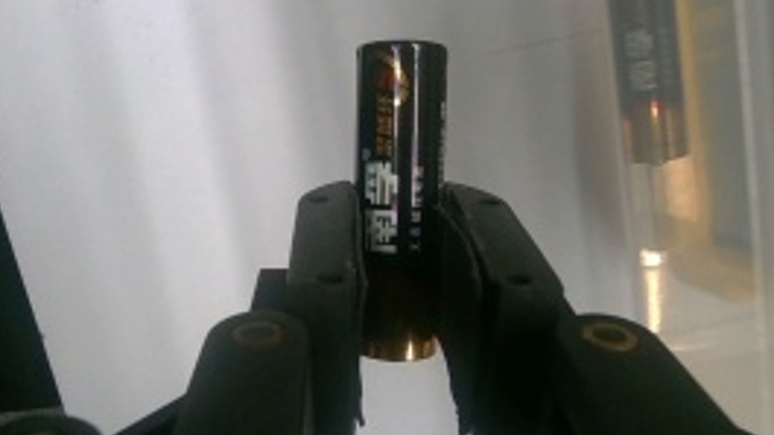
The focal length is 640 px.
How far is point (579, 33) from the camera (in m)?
0.27
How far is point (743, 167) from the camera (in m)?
0.23
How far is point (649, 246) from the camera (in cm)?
29.3
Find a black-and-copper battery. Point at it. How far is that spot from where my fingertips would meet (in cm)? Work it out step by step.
Where the fingertips would meet: at (396, 258), depth ≈ 11.2 cm
Black-and-copper battery: at (395, 284), depth ≈ 10.6 cm
Ahead = object depth − fingertip depth = 10.6 − 11.2 = -0.6 cm
Right of the fingertips ≈ -0.1 cm
Down from the fingertips ≈ 0.4 cm
Straight-line distance = √(ahead² + right² + down²) = √((-0.6)² + (-0.1)² + 0.4²) = 0.7 cm
